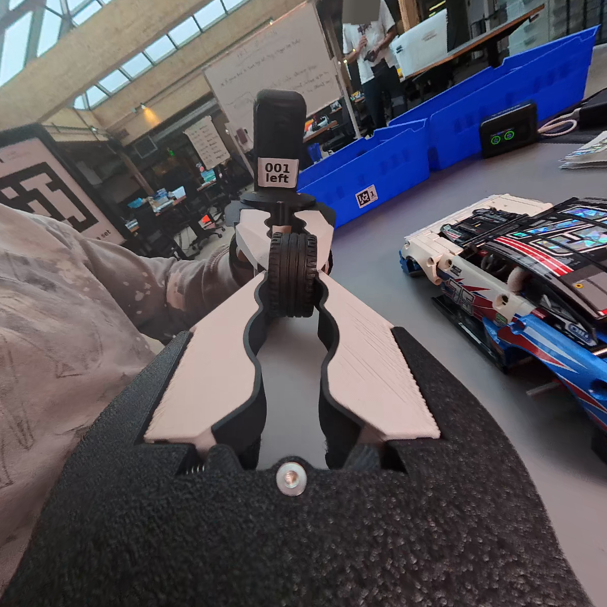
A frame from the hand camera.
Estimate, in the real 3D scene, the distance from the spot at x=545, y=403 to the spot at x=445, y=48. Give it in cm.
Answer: 486.7 cm.
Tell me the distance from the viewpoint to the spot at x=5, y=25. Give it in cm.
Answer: 381.8 cm.
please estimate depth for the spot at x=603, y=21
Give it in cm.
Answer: 333.6 cm.
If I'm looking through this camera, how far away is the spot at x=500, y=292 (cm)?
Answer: 19.0 cm.
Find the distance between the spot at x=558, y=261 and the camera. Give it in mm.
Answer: 160 mm.
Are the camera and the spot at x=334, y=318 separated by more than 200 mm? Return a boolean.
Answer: False
